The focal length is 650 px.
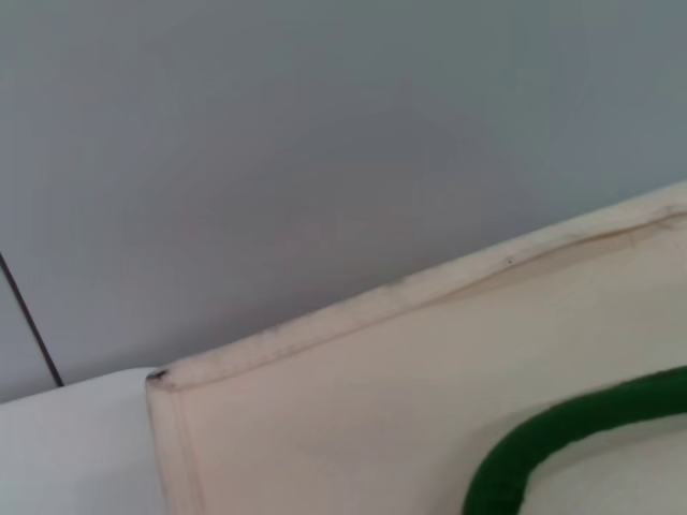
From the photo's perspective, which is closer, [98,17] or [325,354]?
[98,17]

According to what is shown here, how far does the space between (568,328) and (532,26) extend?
13.4 centimetres

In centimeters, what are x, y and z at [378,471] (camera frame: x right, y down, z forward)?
(1.5, 7.8, 24.1)

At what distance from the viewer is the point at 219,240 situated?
11.74 inches

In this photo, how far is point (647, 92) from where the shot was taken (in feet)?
1.099

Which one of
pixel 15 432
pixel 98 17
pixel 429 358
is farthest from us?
pixel 15 432

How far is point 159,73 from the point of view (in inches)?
9.76

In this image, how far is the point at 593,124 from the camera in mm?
333

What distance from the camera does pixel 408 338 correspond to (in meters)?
0.265

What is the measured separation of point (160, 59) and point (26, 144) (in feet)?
0.194

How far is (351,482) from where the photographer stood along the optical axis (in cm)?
24.0

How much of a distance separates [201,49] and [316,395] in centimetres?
14.0

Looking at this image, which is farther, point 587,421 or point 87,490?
point 87,490

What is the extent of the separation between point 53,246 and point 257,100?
104mm

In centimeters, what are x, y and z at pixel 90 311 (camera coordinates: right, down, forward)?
(-11.0, 2.3, 29.4)

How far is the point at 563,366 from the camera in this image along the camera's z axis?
0.256m

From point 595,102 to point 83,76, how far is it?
0.776ft

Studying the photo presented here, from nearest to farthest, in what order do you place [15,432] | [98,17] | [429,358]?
1. [98,17]
2. [429,358]
3. [15,432]

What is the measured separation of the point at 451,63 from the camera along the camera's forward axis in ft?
0.940

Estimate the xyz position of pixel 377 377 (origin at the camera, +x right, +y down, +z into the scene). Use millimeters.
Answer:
(16, 46, 259)

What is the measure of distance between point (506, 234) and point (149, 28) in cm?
21.0

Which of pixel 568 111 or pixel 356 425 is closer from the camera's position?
pixel 356 425

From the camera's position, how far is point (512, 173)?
1.089ft
